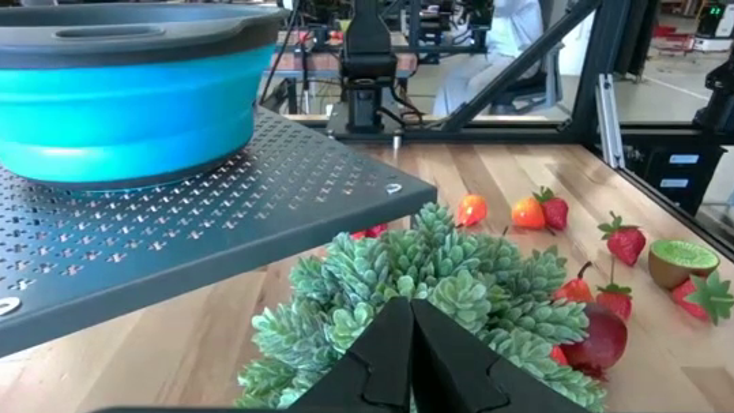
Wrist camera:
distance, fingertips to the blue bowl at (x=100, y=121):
7.3 in
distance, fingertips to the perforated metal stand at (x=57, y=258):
6.5 in
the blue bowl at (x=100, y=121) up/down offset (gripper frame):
up: 1.6 in
